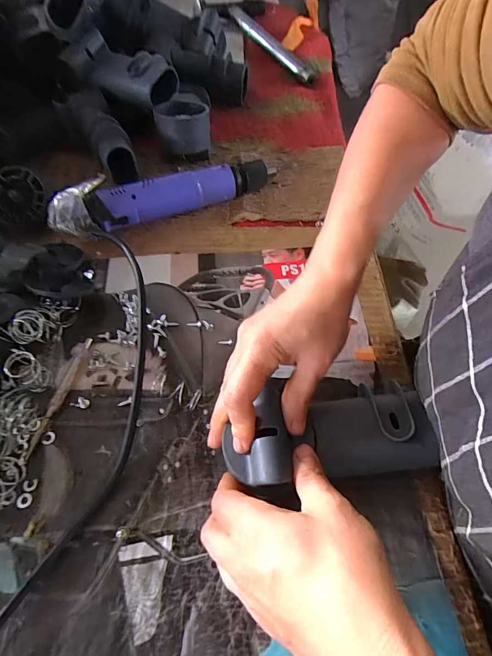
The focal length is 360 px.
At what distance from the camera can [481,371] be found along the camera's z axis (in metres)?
0.17

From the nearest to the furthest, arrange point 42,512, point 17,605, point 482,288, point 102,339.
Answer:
point 482,288
point 17,605
point 42,512
point 102,339

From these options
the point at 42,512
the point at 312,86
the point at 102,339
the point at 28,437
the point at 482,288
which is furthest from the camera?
the point at 312,86

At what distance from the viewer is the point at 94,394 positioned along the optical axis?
0.31 meters

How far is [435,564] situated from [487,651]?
48 mm

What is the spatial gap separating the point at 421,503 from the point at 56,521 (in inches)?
10.44

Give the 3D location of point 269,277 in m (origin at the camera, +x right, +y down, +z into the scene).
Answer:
(0.025, -0.052, 0.378)

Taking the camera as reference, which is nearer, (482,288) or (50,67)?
(482,288)

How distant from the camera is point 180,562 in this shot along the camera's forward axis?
0.25 metres

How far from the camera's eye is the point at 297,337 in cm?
23.8

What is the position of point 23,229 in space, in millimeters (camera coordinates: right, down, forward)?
(-239, -106, 392)

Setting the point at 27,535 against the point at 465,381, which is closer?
the point at 465,381

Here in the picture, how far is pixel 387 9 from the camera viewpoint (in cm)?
195.4

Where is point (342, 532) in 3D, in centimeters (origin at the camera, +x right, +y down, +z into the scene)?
(4.8, 10.2, 18.1)

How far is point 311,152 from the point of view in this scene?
489 mm

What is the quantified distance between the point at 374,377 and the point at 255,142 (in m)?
0.36

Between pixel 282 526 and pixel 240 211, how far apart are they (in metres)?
0.34

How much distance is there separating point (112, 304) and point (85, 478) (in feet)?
0.52

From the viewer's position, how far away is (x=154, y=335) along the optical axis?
334 mm

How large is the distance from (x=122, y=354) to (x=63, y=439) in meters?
0.08

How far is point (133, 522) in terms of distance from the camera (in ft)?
0.85

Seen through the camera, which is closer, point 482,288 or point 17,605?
point 482,288

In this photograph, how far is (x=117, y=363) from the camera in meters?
0.32
